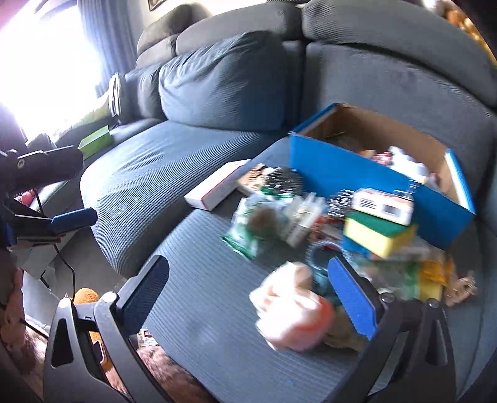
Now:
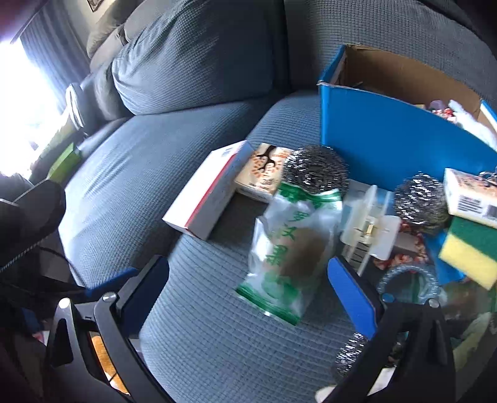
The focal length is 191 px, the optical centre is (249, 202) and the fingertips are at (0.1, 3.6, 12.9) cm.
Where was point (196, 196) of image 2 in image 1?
[210, 186]
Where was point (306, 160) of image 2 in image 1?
[278, 174]
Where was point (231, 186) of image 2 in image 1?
[233, 184]
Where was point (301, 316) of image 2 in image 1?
[255, 256]
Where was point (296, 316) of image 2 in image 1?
[252, 255]
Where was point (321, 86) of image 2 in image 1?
[291, 135]
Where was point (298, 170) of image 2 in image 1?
[273, 180]
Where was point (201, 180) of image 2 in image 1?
[215, 178]
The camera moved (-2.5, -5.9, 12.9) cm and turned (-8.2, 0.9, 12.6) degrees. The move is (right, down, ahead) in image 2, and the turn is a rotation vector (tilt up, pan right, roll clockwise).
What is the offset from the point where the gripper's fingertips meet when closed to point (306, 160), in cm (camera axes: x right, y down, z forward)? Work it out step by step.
Match in image 1: (278, 174)
Lens distortion: small
Without the rotation = (278, 174) rotated by (8.2, -0.9, -12.6) degrees = (266, 140)
Shift in x = 266 - 306 = -40 px
Pixels from centre = 266 - 249 = 17 px
Depth = (focal length × move right - pixels from centre × move ahead) / shift = (191 × (-2.5) - 17 × 12.9) / (-40) = (-477.5 - 219.3) / (-40) = -696.8 / (-40) = 17.4 cm
Right of the camera ≈ 5.4 cm
Down from the camera ≈ -4.0 cm
Offset = (right, down, depth) - fingertips = (5.4, -4.0, 17.4) - (0.1, 3.6, 12.9) = (5.3, -7.6, 4.5) cm
Between the fingers? no
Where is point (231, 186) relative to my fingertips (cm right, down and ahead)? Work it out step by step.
Match in image 1: (233, 184)
Lens distortion: small
Without the rotation = (233, 184) rotated by (8.2, -0.9, -12.6) degrees = (223, 160)
Shift in y = 160 - 186 = -26 px
Pixels from centre = 160 - 202 = -42 px
Depth = (focal length × move down - pixels from centre × move ahead) / shift = (191 × (-5.9) - (-42) × 12.9) / (-26) = (-1126.9 - (-541.8)) / (-26) = -585.1 / (-26) = 22.5 cm
Right of the camera = (x - centre x) × depth / focal length = (231 - 249) × 22.5 / 191 = -2.1 cm
Down from the camera = (y - centre y) × depth / focal length = (186 - 202) × 22.5 / 191 = -1.9 cm
Offset = (right, down, depth) - fingertips = (-2.1, -1.9, 22.5) - (0.1, 3.6, 12.9) = (-2.2, -5.5, 9.6) cm
Between the fingers? no
